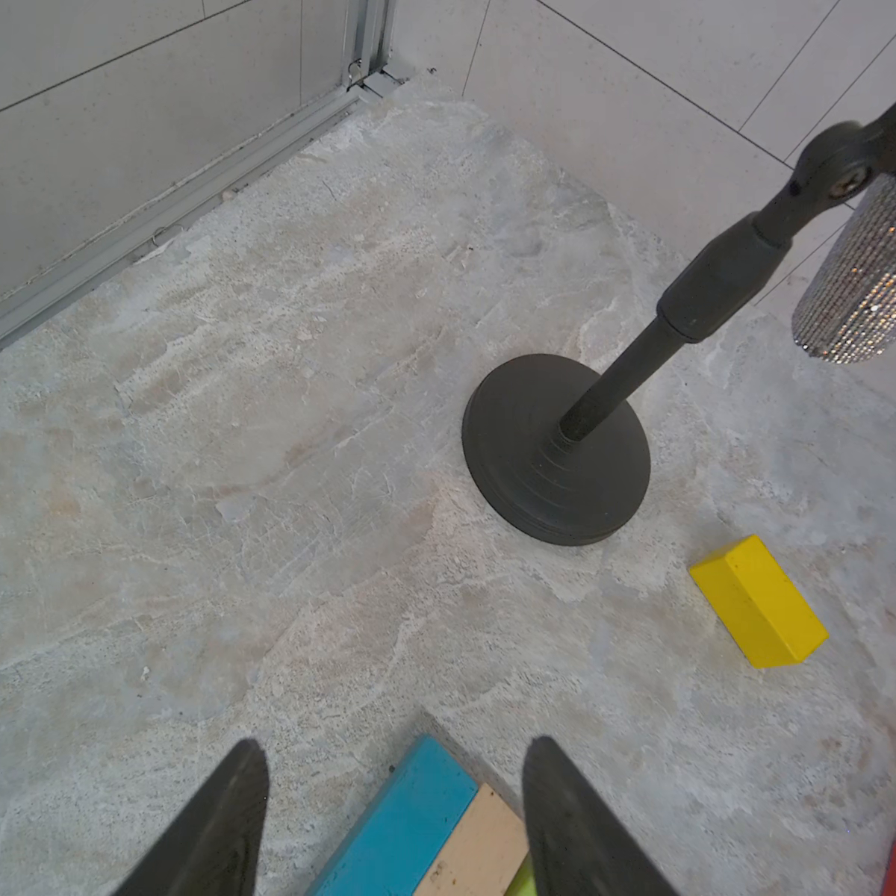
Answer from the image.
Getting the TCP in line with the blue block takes zero inches left and five inches down.
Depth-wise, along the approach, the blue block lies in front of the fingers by two inches.
